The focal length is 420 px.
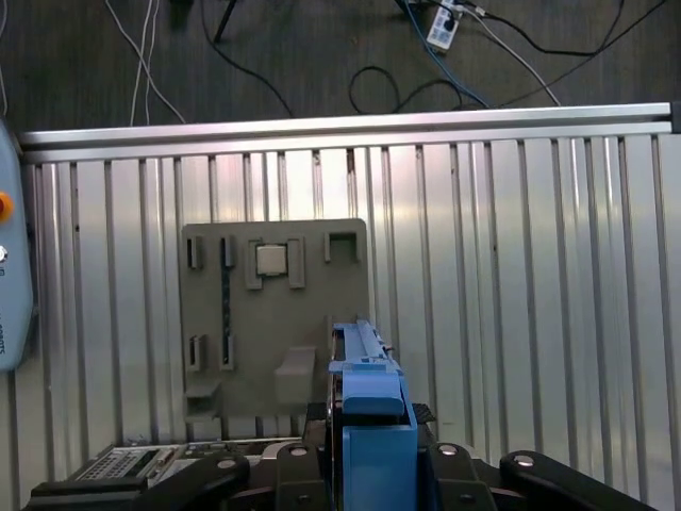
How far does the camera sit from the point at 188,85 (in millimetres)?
1331

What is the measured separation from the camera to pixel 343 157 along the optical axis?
1.603 feet

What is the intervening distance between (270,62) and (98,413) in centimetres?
117.6

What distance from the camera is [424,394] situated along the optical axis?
0.482 m

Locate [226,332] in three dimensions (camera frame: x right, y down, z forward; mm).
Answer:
(-121, 78, 456)

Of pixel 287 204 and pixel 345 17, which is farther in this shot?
pixel 345 17

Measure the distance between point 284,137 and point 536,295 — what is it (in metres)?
0.346

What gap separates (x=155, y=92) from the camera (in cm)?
133.1

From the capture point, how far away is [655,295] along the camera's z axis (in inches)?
19.26

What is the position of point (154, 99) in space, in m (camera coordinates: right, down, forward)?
(-0.581, -0.510, 1.330)

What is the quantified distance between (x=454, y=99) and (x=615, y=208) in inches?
38.12

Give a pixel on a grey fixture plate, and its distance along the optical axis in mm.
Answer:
(278, 310), 473 mm

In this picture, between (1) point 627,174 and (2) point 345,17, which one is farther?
(2) point 345,17

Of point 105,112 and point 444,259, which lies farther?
point 105,112

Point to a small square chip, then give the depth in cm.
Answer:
(268, 260), 46.6 cm

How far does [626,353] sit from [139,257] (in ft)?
1.886

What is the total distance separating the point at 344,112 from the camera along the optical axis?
4.384 feet

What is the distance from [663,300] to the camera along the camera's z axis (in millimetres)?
489

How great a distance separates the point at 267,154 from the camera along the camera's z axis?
487mm
